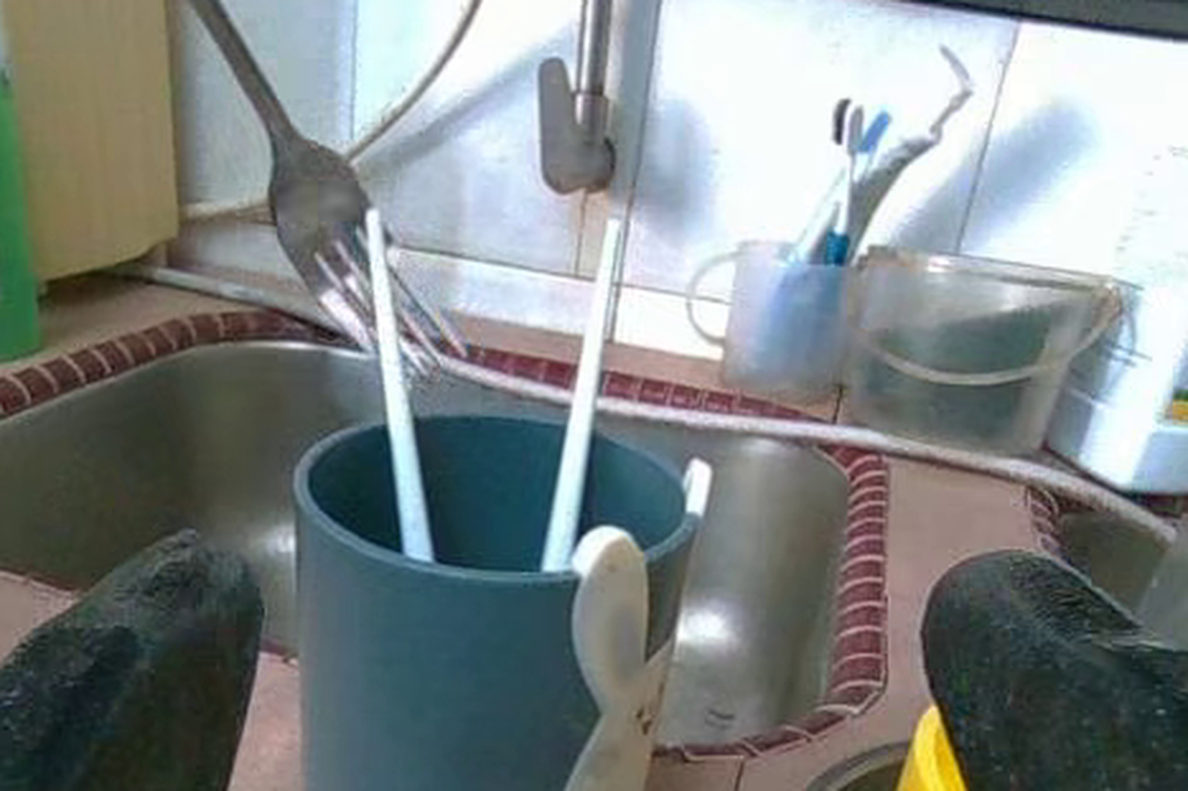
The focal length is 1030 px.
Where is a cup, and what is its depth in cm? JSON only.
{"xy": [471, 665], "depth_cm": 18.6}
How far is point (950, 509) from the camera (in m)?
0.473
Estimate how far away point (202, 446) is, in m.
0.630
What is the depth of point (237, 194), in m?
0.716
